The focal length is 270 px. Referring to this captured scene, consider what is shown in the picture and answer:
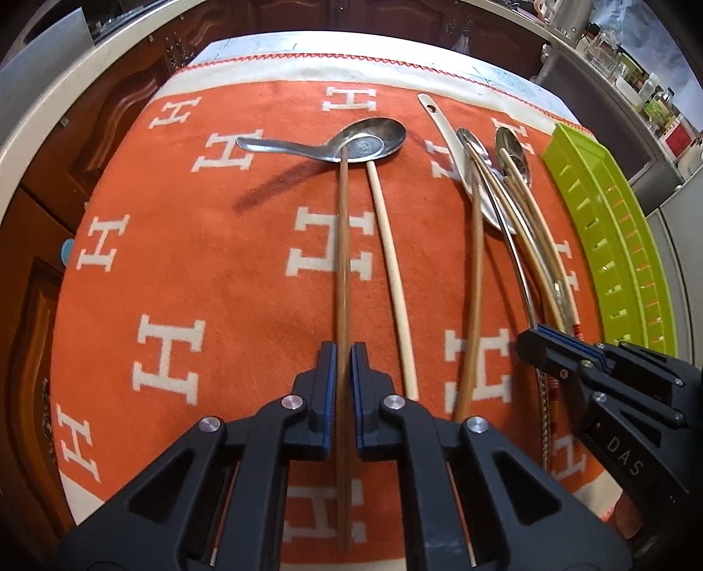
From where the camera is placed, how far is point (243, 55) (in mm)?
244

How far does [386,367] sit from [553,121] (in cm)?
41.2

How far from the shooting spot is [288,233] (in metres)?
0.15

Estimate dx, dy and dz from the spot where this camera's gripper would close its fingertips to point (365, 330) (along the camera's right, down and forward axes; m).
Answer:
(0.011, -0.007, 0.005)

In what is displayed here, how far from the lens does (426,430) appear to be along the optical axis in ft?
0.21

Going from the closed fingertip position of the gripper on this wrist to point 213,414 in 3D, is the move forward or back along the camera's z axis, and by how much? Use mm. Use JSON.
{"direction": "back", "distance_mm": 18}

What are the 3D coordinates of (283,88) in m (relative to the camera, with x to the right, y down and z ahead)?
(-0.059, -0.179, 0.207)

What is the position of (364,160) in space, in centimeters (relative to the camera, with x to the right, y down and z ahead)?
(1.3, -7.8, 17.2)

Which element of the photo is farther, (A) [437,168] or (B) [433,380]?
(A) [437,168]

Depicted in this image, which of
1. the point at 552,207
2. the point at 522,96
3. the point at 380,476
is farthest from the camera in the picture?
the point at 522,96

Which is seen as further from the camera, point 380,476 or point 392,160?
point 392,160

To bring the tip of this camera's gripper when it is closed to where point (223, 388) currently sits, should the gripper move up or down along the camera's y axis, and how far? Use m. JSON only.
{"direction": "down", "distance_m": 0.022}

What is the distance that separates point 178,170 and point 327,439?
199 mm

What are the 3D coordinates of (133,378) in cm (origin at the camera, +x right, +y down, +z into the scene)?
(-12.2, 5.9, 11.2)

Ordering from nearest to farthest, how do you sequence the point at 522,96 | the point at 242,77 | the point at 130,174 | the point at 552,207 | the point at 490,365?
the point at 490,365 < the point at 130,174 < the point at 552,207 < the point at 242,77 < the point at 522,96

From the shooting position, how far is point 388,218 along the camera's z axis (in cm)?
16.0

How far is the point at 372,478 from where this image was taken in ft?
0.35

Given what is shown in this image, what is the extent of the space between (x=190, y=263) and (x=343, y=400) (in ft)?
0.37

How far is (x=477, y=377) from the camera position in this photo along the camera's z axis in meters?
0.13

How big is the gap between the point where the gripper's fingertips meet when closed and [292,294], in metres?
0.04

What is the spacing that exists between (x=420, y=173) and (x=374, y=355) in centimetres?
12.7

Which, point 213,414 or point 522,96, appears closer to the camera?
point 213,414

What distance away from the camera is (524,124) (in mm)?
230

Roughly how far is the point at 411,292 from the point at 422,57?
34.9 centimetres

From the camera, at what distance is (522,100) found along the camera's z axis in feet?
0.86

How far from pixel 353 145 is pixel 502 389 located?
0.612 ft

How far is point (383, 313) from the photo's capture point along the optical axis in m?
0.14
